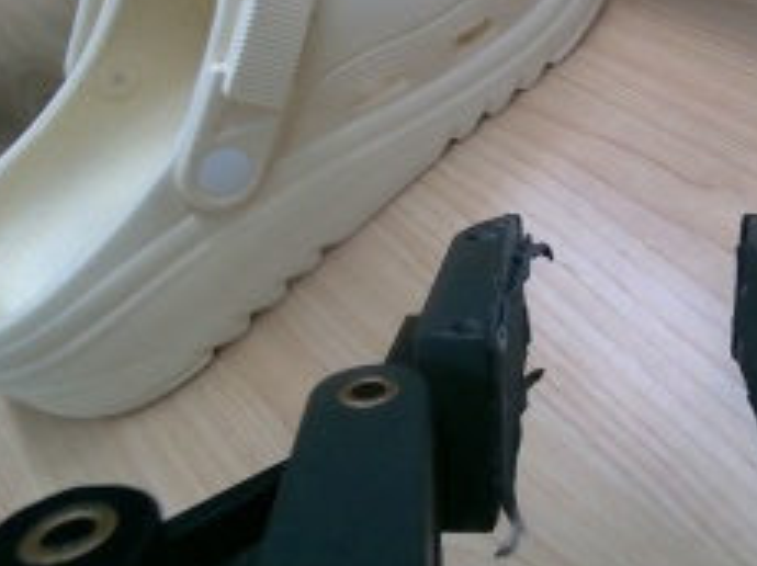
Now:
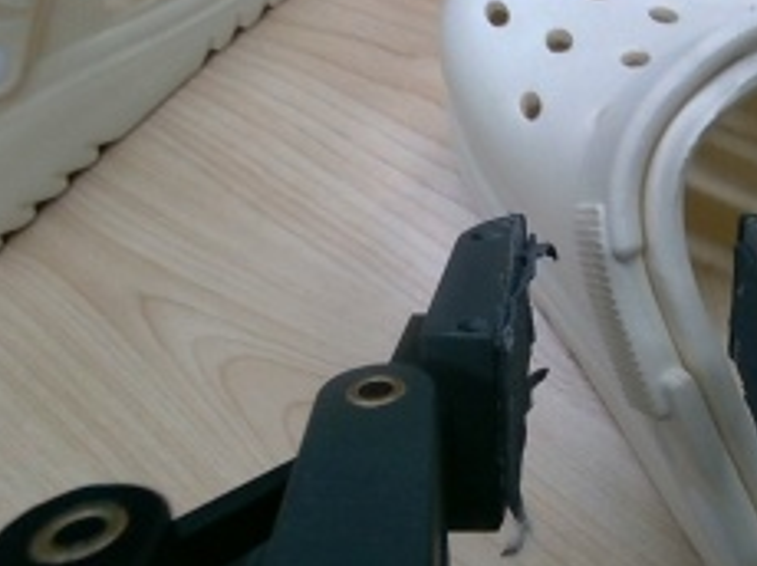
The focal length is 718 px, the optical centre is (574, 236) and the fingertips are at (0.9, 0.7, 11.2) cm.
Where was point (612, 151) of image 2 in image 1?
out of view
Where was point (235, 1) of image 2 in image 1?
[487, 86]
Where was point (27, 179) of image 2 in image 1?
[248, 288]
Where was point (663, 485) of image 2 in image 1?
out of view
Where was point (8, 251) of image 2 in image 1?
[216, 366]
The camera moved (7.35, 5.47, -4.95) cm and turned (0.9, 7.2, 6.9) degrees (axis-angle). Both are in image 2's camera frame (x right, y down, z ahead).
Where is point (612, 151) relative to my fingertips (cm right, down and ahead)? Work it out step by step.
Match in image 1: out of view, so can't triangulate
Depth by eye: about 10.1 cm
Right of the camera = (x - centre x) * depth / focal length = (612 - 574) * 10.1 / 718 = 0.5 cm
Down from the camera = (y - centre y) * depth / focal length = (151 - 236) * 10.1 / 718 = -1.2 cm
From the fingertips = (right, down, depth) - fingertips = (0.5, -1.2, 10.1) - (0.9, 0.7, 11.2) = (-0.4, -1.9, -1.1) cm
Between the fingers? no
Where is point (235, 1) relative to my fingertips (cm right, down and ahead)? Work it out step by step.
Match in image 1: (487, 86)
Lens distortion: small
With the camera's turn undone = (487, 86) rotated by (-0.9, -7.2, -6.9) degrees = (377, 111)
Disparity in x = 377 - 235 = 142 px
Pixels from centre = 377 - 574 = -197 px
Depth = (focal length * move right - pixels from centre * move ahead) / disparity = (718 * 7.35 - (-197) * (-4.95)) / 142 = (5277.3 - 975.15) / 142 = 4302.15 / 142 = 30.3 cm
Right of the camera = (x - centre x) * depth / focal length = (235 - 574) * 30.3 / 718 = -14.3 cm
Down from the camera = (y - centre y) * depth / focal length = (1 - 236) * 30.3 / 718 = -9.9 cm
From the fingertips = (right, down, depth) - fingertips = (-14.3, -9.9, 30.3) - (0.9, 0.7, 11.2) = (-15.2, -10.6, 19.1) cm
Between the fingers? no
